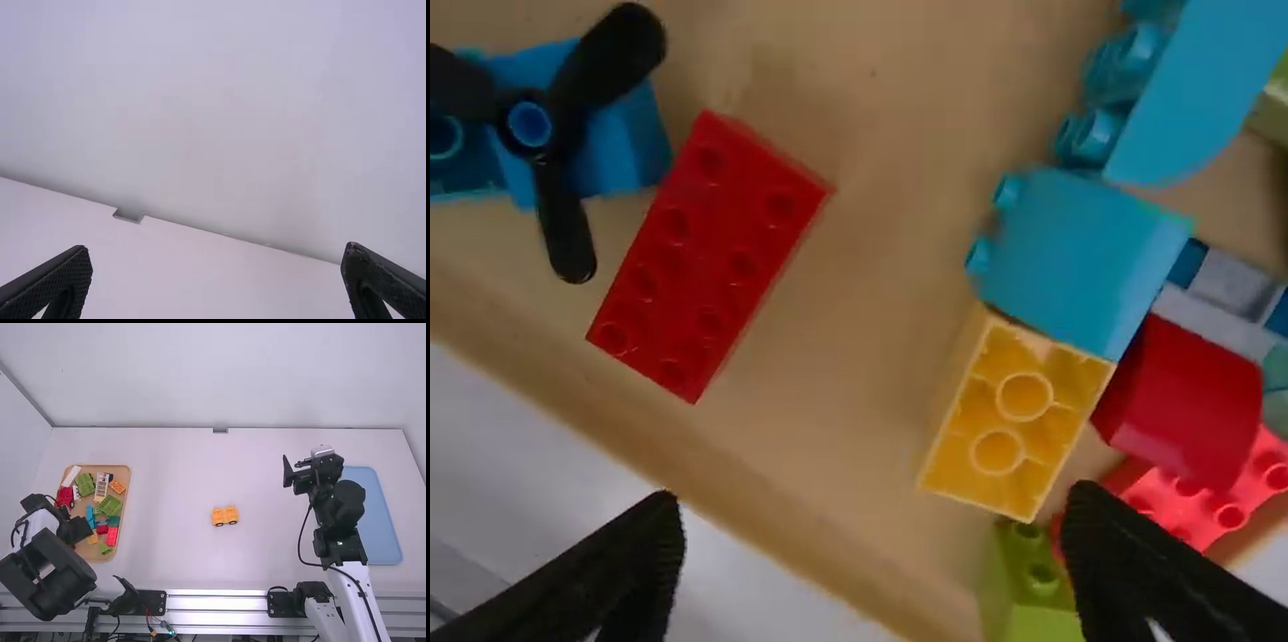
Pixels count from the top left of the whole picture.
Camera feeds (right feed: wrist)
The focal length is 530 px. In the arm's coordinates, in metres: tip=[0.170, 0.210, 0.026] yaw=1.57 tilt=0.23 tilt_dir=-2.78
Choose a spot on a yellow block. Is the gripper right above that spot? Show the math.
Yellow block: pixel (1021, 412)
Spot straight below the gripper: (891, 391)
Gap right in the image ≈ 0.033 m
Gap up in the image ≈ 0.004 m
Image right, in the arm's axes = (cos(yaw), sin(yaw)) = (cos(1.57), sin(1.57)) = (0.001, 1.000)
Image up, in the arm's axes = (-sin(yaw), cos(yaw)) = (-1.000, 0.001)
Move = gap right · image right + gap up · image up = 0.033 · (0.001, 1.000) + 0.004 · (-1.000, 0.001) = (-0.004, 0.033) m
Target = tip + move = (0.170, 0.210) + (-0.004, 0.033) = (0.166, 0.243) m
Distance to move = √((-0.004)² + 0.033²) = 0.033 m
Lined up (within 0.02 m)? 0.033 ≥ 0.02, so no
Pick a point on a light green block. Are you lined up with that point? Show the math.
Light green block: pixel (1028, 582)
Spot straight below the gripper: (891, 391)
Gap right in the image ≈ 0.040 m
Gap up in the image ≈ -0.050 m
Image right, in the arm's axes = (cos(yaw), sin(yaw)) = (cos(1.57), sin(1.57)) = (0.001, 1.000)
Image up, in the arm's axes = (-sin(yaw), cos(yaw)) = (-1.000, 0.001)
Move = gap right · image right + gap up · image up = 0.040 · (0.001, 1.000) + (-0.050) · (-1.000, 0.001) = (0.050, 0.040) m
Target = tip + move = (0.170, 0.210) + (0.050, 0.040) = (0.220, 0.250) m
Distance to move = √(0.050² + 0.040²) = 0.064 m
Lined up (within 0.02 m)? 0.064 ≥ 0.02, so no
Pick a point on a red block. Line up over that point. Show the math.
Red block: pixel (709, 256)
Spot straight below the gripper: (891, 391)
Gap right in the image ≈ -0.042 m
Gap up in the image ≈ 0.043 m
Image right, in the arm's axes = (cos(yaw), sin(yaw)) = (cos(1.57), sin(1.57)) = (0.001, 1.000)
Image up, in the arm's axes = (-sin(yaw), cos(yaw)) = (-1.000, 0.001)
Move = gap right · image right + gap up · image up = -0.042 · (0.001, 1.000) + 0.043 · (-1.000, 0.001) = (-0.043, -0.042) m
Target = tip + move = (0.170, 0.210) + (-0.043, -0.042) = (0.127, 0.168) m
Distance to move = √((-0.043)² + (-0.042)²) = 0.060 m
Lined up before the move (within 0.02 m)? 0.060 ≥ 0.02, so no
